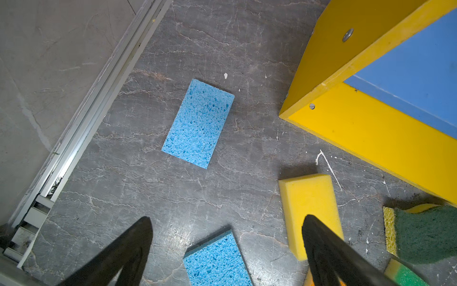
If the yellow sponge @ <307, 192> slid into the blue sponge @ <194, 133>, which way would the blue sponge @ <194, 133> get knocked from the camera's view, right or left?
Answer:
left
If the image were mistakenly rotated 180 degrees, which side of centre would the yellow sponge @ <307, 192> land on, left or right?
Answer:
left
